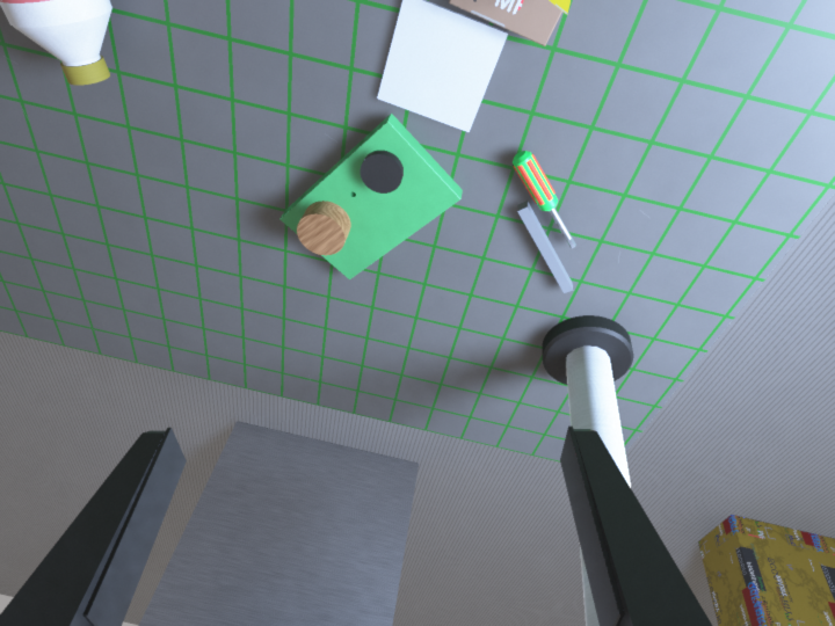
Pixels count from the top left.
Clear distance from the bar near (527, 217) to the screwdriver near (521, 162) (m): 0.007
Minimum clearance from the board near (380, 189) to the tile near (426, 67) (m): 0.009
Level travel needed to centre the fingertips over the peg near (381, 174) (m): 0.143
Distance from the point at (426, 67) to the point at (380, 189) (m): 0.101
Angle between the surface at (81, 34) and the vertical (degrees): 29
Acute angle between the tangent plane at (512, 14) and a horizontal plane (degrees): 0
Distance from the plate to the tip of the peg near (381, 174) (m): 0.008
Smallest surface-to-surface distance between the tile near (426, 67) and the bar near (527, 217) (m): 0.079
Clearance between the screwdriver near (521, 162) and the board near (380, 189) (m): 0.050
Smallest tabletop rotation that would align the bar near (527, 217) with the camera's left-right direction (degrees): 58
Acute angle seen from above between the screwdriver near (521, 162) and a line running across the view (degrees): 55
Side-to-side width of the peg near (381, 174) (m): 0.035
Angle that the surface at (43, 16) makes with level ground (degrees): 19
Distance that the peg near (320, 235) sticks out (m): 0.022
